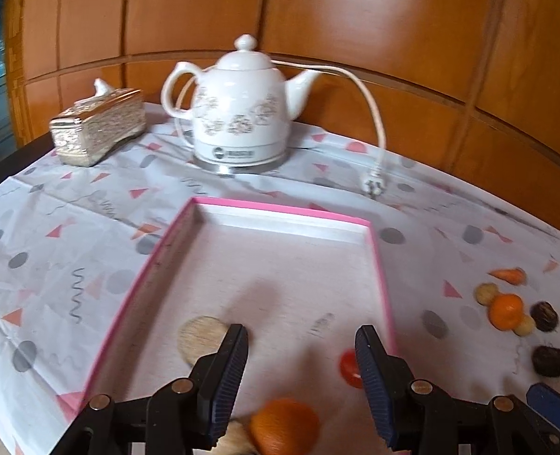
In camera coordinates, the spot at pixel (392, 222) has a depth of 32.1 cm.
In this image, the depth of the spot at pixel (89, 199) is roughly 33.4 cm.
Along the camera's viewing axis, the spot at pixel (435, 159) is 44.9 cm out.
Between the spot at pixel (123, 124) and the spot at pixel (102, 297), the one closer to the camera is the spot at pixel (102, 297).
